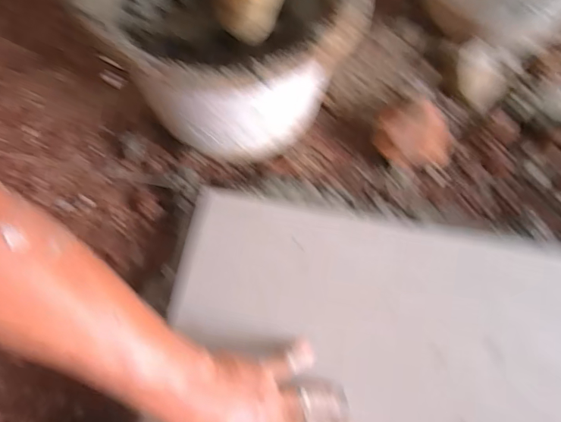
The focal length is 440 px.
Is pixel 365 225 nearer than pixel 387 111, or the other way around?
pixel 365 225

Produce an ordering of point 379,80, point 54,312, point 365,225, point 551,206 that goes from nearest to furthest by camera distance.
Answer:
point 54,312, point 365,225, point 551,206, point 379,80

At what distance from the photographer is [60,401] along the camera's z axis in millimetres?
441

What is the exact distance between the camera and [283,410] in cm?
36.4

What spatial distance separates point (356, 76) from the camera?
0.582 meters

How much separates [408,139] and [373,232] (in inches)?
5.61

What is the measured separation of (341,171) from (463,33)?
0.805 feet

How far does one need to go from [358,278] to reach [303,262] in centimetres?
5.7

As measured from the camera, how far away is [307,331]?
1.379ft

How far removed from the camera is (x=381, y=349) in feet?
1.348

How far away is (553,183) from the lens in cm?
55.1

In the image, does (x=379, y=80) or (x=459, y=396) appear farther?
(x=379, y=80)

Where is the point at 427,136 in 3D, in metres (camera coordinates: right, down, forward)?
(0.177, -0.089, 0.524)

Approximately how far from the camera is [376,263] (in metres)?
0.438

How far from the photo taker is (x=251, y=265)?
0.450m

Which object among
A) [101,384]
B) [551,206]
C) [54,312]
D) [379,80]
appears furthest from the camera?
[379,80]

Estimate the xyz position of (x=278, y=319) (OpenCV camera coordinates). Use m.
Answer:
(-0.002, 0.105, 0.426)

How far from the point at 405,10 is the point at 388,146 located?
8.58 inches

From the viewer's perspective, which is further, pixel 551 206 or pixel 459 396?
pixel 551 206

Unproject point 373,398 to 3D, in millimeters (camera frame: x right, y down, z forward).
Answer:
(85, 170, 397)

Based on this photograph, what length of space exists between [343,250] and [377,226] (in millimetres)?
47

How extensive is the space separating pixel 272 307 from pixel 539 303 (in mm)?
260

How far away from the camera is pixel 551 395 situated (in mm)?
402
